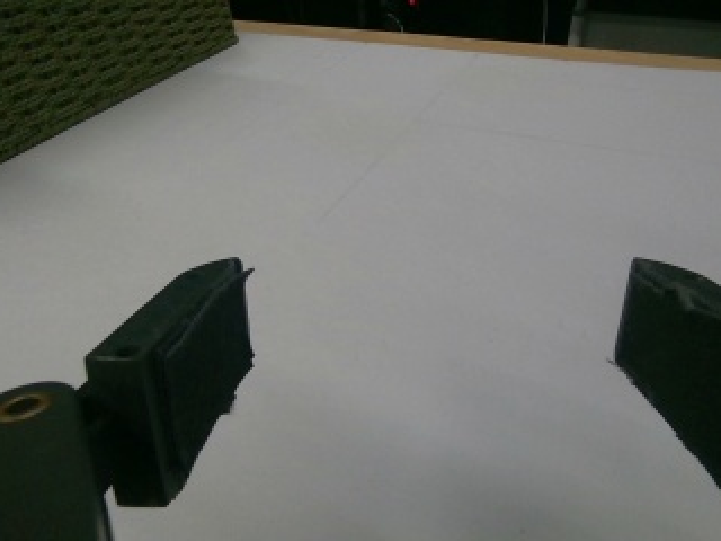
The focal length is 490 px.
**Question:** how much further back is pixel x=629, y=167 compared to pixel x=41, y=321
Use mm. Spell it out.
**Answer:** Forty-five millimetres.

**Question:** how much further back is pixel x=611, y=179 compared to pixel x=706, y=251
Use mm. Spell it out.
**Answer:** Fifty-three millimetres.

**Question:** how much further back is pixel x=208, y=251 compared to pixel x=593, y=341
Use mm. Spell it out.
**Answer:** Seventy-one millimetres.

**Question:** what is distance between pixel x=208, y=251 and pixel x=41, y=321
Use mm. Spell it out.
**Answer:** Eighty millimetres.

